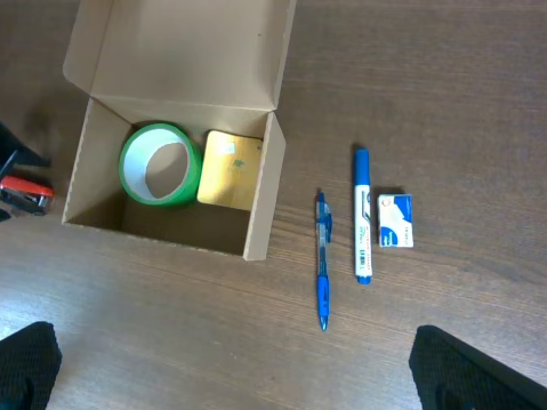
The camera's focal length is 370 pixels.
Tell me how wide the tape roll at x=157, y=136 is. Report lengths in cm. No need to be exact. 9
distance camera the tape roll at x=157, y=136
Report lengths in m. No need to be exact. 0.43
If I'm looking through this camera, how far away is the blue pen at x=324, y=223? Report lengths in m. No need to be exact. 0.40
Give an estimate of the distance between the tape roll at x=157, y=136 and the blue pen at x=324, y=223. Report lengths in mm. 212
